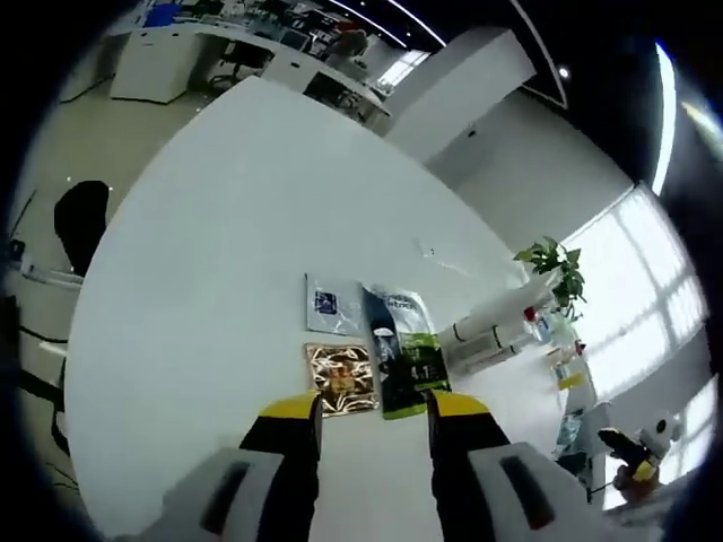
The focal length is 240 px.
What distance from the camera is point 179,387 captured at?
0.105m

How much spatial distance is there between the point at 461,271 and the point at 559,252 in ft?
3.025

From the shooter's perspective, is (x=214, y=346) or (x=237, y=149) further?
(x=237, y=149)

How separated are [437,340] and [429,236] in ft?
0.864

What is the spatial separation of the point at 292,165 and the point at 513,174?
9.797 ft

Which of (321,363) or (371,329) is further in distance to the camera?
(371,329)

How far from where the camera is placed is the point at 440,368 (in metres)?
0.277

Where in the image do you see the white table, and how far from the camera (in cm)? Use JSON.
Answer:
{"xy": [202, 260], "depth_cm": 15.9}

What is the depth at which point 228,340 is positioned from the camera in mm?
147

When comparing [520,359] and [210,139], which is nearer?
[210,139]

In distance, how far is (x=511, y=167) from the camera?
234.5 centimetres

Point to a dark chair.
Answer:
[81, 220]

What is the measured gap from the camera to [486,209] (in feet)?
8.502

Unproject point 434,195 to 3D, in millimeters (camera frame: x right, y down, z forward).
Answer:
(207, -303, 741)

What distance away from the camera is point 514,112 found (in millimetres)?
2247

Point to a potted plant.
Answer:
(554,265)

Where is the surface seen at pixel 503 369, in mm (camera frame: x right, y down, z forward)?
(271, 173, 420)

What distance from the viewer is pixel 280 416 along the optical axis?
83 millimetres

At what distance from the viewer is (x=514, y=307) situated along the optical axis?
0.789ft

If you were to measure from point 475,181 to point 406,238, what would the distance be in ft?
9.664
